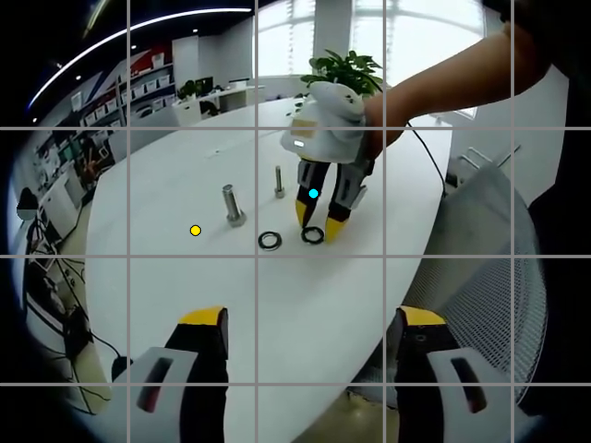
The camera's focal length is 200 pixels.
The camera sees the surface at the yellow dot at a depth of two hundred eighty-seven millimetres.
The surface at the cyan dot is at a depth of two hundred sixty millimetres.
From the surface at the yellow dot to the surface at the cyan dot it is two hundred one millimetres.
